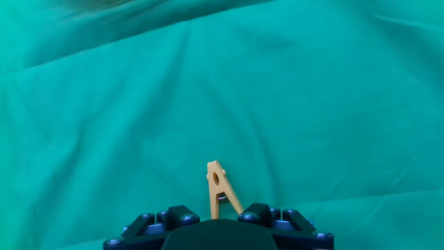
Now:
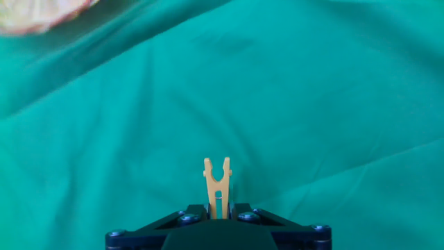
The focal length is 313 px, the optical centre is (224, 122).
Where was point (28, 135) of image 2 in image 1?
[45, 89]
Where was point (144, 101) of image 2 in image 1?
[169, 81]
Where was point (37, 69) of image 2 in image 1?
[71, 25]
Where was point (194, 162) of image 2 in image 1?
[206, 153]
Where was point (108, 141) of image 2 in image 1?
[124, 112]
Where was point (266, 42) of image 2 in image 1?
[307, 47]
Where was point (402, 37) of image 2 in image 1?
out of view
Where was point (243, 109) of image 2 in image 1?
[268, 110]
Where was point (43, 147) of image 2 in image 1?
[57, 104]
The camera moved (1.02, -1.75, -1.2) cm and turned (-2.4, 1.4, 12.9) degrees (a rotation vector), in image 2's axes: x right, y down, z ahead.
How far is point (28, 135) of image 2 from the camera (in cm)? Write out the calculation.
Match in image 1: (45, 89)
Lens distortion: small
Corrected for the turn = (45, 89) rotated by (2.4, -1.4, -12.9) degrees = (30, 118)
Shift in y = 118 - 135 = -17 px
Pixels from centre = 118 - 122 = -4 px
Depth = (focal length * move down - pixels from centre * move ahead) / shift = (313 * (-1.75) - (-4) * (-1.2)) / (-17) = (-547.75 - 4.8) / (-17) = -552.55 / (-17) = 32.5 cm
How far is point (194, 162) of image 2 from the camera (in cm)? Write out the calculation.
Match in image 1: (206, 153)
Lens distortion: small
Corrected for the turn = (206, 153) rotated by (2.4, -1.4, -12.9) degrees = (204, 144)
Shift in y = 144 - 162 = -18 px
Pixels from centre = 144 - 122 = 22 px
Depth = (focal length * move down - pixels from centre * move ahead) / shift = (313 * (-1.75) - 22 * (-1.2)) / (-18) = (-547.75 - (-26.4)) / (-18) = -521.35 / (-18) = 29.0 cm
